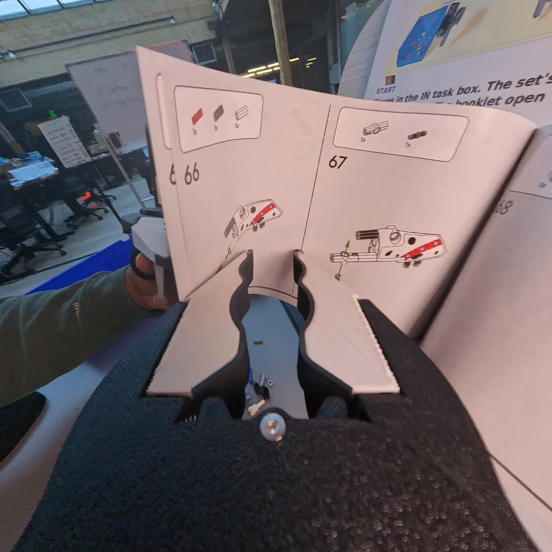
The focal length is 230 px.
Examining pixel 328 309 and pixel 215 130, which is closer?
pixel 328 309

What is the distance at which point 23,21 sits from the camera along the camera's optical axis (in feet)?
15.055

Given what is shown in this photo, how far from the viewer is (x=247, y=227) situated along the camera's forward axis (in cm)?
13.7

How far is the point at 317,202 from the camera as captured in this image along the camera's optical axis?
139 millimetres

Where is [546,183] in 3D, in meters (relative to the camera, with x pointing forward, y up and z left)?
(0.102, 0.040, -0.117)

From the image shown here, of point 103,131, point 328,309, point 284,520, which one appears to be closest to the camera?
point 284,520

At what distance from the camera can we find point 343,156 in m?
0.129

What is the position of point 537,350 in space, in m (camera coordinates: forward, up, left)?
(0.101, -0.032, -0.112)

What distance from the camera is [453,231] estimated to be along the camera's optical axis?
128mm

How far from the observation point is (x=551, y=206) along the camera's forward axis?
0.100 m

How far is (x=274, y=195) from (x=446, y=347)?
0.129 meters

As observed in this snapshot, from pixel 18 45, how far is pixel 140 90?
5930 mm

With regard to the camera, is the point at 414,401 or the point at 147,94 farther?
the point at 147,94

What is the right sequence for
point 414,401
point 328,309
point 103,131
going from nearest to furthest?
point 414,401 < point 328,309 < point 103,131

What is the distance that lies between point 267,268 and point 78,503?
123mm

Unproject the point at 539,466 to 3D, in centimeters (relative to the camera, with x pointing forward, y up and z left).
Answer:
(9.6, -7.8, -10.8)

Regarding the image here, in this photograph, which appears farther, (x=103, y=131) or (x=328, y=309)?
(x=103, y=131)

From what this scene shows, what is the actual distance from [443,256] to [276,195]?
10.2cm

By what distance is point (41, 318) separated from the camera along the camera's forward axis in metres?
0.295

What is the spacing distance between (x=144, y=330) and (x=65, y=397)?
155 millimetres

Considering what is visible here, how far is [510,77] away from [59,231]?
5415 mm

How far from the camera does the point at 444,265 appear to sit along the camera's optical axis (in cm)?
13.5

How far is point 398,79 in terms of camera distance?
0.542 feet
